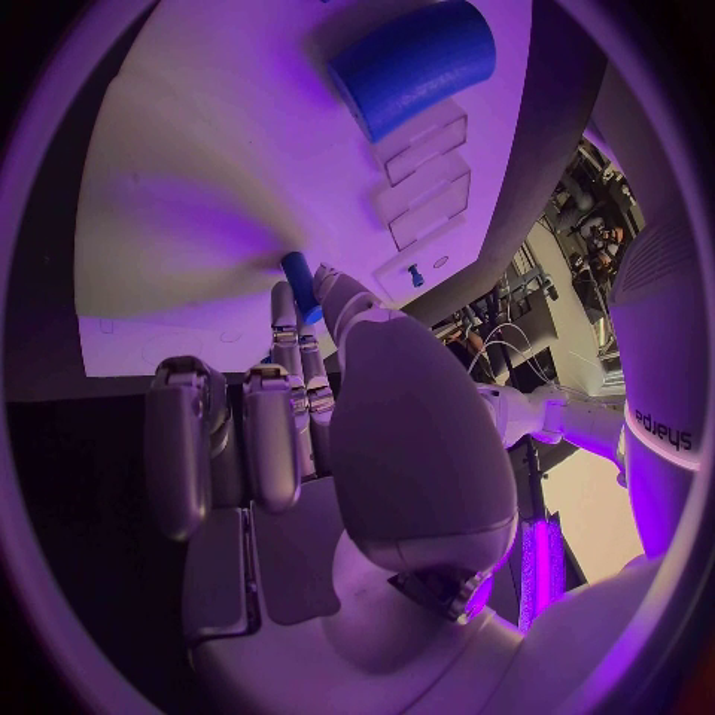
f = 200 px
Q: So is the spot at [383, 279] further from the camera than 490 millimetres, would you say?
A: no
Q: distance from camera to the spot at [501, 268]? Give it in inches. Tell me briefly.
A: The distance from the camera to the spot at [501, 268] is 16.8 inches.
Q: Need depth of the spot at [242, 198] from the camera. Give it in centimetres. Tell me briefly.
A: Along the camera's viewing axis, the spot at [242, 198] is 8.4 centimetres out.
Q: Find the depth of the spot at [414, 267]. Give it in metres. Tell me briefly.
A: Measured from the camera, the spot at [414, 267] is 0.216 metres away.
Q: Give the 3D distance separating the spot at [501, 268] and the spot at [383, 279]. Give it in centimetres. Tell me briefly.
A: The spot at [501, 268] and the spot at [383, 279] sit about 43.1 centimetres from each other.
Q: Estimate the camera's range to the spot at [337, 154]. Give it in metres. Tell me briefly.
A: The camera sees the spot at [337, 154] at a depth of 0.086 metres.
